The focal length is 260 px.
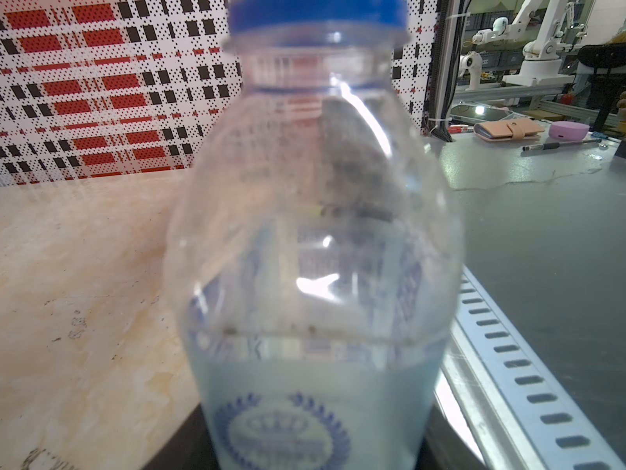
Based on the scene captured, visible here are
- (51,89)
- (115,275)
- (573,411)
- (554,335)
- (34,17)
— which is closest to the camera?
(573,411)

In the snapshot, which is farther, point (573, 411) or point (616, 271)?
point (616, 271)

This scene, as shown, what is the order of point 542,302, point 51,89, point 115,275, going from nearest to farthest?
point 542,302, point 115,275, point 51,89

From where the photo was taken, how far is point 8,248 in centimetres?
36.7

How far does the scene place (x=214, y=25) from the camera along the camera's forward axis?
0.485 meters

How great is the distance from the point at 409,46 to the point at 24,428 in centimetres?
71.6

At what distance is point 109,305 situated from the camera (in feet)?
0.851

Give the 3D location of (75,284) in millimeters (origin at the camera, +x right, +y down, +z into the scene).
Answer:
(-261, 51, 291)

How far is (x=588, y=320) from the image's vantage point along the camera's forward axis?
0.659 feet

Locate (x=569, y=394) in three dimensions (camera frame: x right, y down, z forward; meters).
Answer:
(0.158, 0.092, 0.163)

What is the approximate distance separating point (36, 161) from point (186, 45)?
43.5 cm

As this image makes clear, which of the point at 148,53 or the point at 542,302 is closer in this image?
the point at 542,302

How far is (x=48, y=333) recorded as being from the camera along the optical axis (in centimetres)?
23.8

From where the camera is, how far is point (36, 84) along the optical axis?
51.5 cm

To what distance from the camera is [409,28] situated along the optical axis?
1.705 feet

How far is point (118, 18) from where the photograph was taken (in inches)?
18.51

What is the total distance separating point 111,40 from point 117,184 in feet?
0.808

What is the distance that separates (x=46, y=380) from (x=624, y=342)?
422 mm

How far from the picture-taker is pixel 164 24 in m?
0.478

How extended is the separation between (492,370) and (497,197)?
10.71 inches

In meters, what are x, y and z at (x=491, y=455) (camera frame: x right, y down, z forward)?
(0.097, 0.112, 0.144)

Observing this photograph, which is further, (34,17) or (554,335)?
(34,17)

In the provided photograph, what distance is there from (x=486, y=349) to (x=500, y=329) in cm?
2.4
